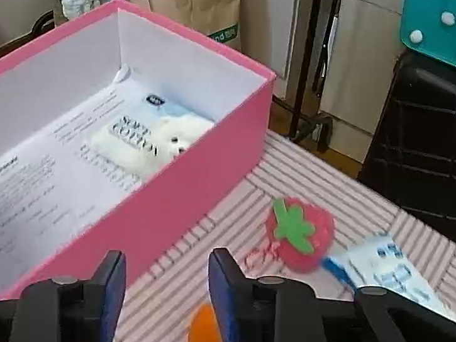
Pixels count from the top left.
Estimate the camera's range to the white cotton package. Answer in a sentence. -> From the lens, the white cotton package is about 44.4 centimeters away.
